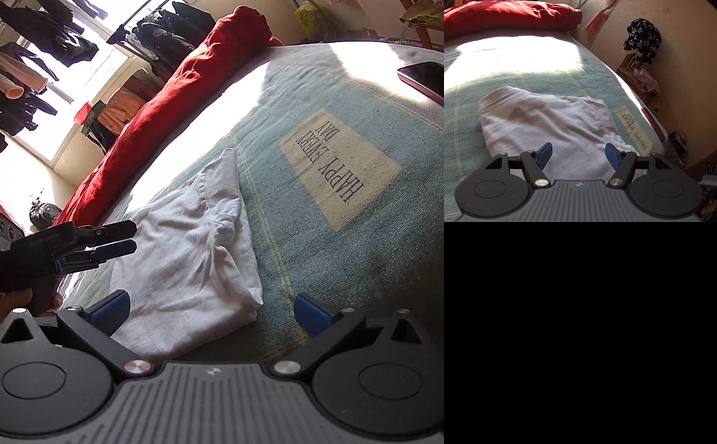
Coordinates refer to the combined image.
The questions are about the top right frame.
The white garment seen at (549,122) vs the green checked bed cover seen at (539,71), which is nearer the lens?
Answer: I'd say the white garment.
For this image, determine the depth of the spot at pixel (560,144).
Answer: I'd estimate 20.1 cm.
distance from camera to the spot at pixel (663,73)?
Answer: Roughly 109.2 cm.
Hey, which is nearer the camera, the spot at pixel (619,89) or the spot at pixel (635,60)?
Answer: The spot at pixel (619,89), I think.
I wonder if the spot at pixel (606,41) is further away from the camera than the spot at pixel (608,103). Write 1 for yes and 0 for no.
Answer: 1
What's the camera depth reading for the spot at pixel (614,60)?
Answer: I'd estimate 148.4 cm.
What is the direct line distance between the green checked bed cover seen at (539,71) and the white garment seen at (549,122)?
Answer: roughly 18.8 cm
